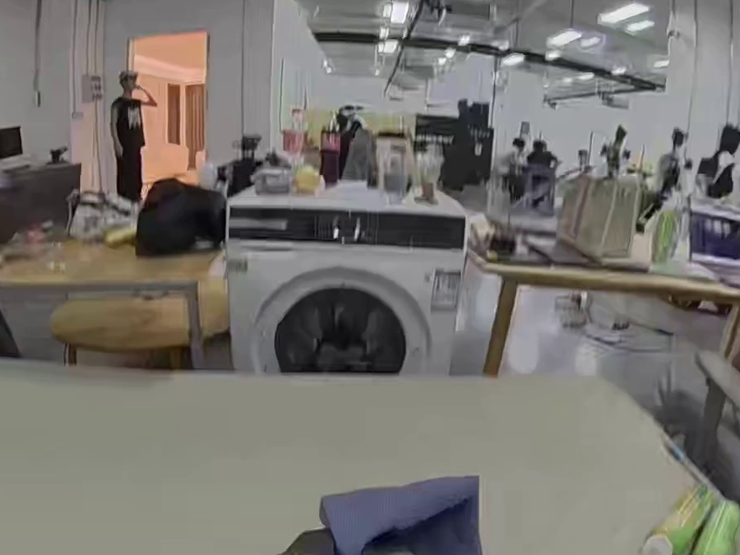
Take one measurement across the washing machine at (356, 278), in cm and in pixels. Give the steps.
True size ≈ 57.6 cm
Endpoints: (227, 277), (460, 279)
Size in pixels = √((460 - 227)² + (279 - 277)²) = 233 px
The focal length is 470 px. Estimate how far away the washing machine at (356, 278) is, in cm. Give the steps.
Distance from the camera = focal length × true size / size in pixels = 470 × 57.6 / 233 = 116.2 cm
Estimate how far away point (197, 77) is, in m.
5.365
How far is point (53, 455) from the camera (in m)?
0.614
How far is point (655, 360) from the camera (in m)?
2.380
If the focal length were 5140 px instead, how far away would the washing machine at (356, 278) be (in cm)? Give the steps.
Distance from the camera = focal length × true size / size in pixels = 5140 × 57.6 / 233 = 1270.7 cm
